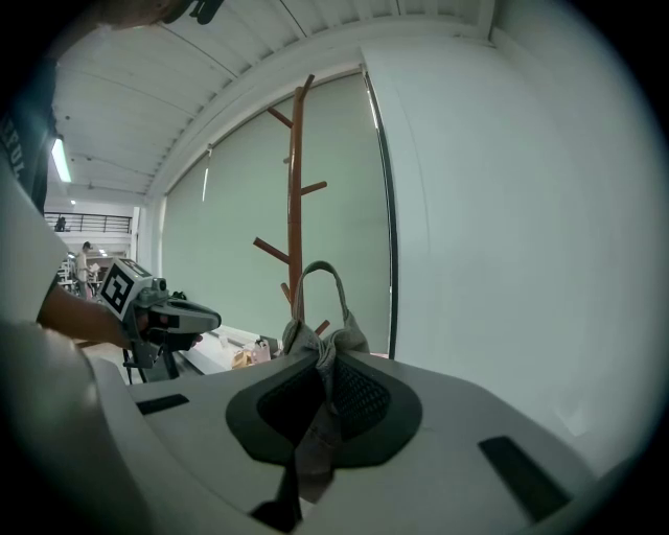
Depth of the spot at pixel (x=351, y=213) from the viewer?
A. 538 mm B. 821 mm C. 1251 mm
B.
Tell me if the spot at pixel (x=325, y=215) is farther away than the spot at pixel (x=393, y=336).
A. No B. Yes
B.
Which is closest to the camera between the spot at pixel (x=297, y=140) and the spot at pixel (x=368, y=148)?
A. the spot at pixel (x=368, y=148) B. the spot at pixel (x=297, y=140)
B.
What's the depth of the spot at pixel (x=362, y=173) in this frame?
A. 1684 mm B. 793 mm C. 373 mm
B.
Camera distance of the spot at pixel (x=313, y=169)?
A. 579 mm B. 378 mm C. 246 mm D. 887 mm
D.
